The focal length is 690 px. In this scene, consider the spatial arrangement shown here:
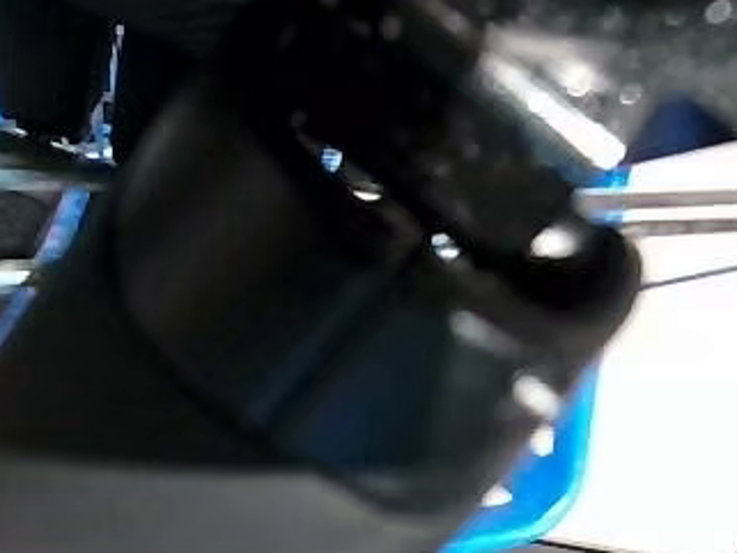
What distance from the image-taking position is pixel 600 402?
29.48 inches

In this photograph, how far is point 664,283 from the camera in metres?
0.706

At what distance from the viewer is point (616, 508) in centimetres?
82.8

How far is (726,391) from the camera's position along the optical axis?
0.797 metres

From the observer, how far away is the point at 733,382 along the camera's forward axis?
795 mm

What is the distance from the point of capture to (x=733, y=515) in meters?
0.898

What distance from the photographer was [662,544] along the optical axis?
0.884 metres
